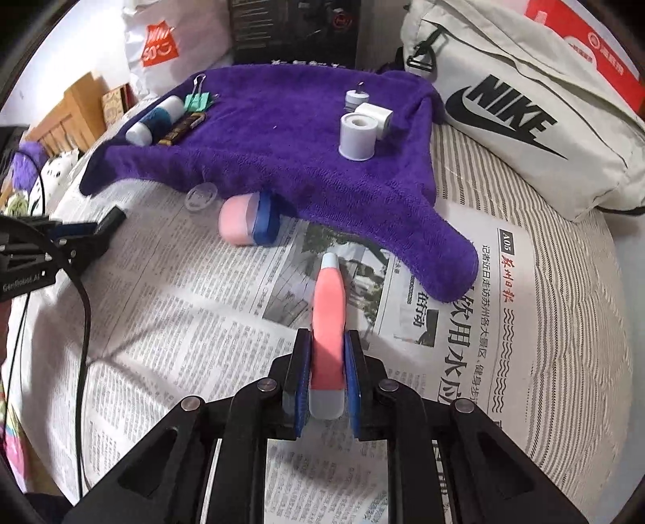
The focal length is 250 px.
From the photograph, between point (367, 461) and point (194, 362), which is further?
point (194, 362)

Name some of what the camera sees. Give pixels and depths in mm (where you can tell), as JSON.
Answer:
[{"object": "pink-and-blue jar", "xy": [248, 219], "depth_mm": 138}, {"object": "black cable", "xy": [86, 322]}, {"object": "clear lid", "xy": [201, 198]}, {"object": "white Nike bag", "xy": [523, 116]}, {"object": "pink tube", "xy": [328, 319], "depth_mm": 121}, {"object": "newspaper", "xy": [180, 322], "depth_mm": 126}]

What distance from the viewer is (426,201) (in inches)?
4.70

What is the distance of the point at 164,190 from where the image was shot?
17.6 cm

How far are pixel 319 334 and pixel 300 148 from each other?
6.07 inches

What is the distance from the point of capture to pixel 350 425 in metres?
0.103

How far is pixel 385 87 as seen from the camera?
8.62 inches

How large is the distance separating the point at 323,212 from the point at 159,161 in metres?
0.144

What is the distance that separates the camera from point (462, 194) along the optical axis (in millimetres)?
179

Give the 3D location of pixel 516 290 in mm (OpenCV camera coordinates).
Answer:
(131, 11, 136)

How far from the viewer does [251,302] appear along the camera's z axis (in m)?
0.135

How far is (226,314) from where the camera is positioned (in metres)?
0.130

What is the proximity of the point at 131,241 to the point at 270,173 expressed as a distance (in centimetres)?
13.0

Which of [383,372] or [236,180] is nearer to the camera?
[383,372]

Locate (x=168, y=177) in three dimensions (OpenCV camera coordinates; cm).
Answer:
(-13.2, -8.0, 16.3)

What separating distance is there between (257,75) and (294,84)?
0.060 m

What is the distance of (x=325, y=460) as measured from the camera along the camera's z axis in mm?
91

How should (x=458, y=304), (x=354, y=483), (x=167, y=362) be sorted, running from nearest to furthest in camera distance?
(x=354, y=483), (x=167, y=362), (x=458, y=304)
